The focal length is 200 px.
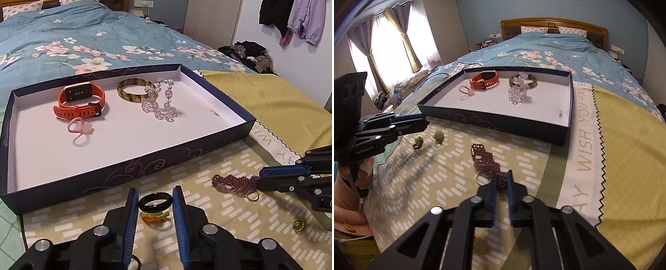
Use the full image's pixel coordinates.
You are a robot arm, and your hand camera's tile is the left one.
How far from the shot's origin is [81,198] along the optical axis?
155 mm

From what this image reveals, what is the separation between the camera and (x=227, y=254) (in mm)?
62

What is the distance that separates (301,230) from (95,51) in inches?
32.24

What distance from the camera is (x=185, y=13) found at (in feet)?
7.774

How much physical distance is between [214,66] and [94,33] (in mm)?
720

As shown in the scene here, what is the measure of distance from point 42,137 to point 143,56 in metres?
0.607

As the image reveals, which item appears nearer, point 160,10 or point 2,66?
point 2,66

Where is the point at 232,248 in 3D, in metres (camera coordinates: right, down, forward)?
(0.027, 0.044, 0.065)

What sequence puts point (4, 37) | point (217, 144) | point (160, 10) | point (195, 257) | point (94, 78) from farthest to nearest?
point (160, 10)
point (4, 37)
point (94, 78)
point (217, 144)
point (195, 257)

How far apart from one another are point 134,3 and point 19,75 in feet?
6.977

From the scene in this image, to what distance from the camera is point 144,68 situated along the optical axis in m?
0.324

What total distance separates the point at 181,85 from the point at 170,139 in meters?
0.157

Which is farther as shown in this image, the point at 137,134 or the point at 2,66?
the point at 2,66

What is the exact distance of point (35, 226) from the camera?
0.123 meters

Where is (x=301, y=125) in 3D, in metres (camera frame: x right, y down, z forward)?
(0.282, -0.024, 0.334)

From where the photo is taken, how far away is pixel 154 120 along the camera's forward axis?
256mm

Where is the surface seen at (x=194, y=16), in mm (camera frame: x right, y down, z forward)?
(404, -1578, 2247)

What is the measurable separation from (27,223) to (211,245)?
14.8cm

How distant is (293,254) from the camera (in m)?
0.135

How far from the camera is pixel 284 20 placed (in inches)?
46.28

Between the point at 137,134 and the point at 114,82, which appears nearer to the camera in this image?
the point at 137,134

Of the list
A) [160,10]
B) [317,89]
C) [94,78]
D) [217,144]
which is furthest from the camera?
[160,10]

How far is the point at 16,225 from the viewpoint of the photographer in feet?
0.380
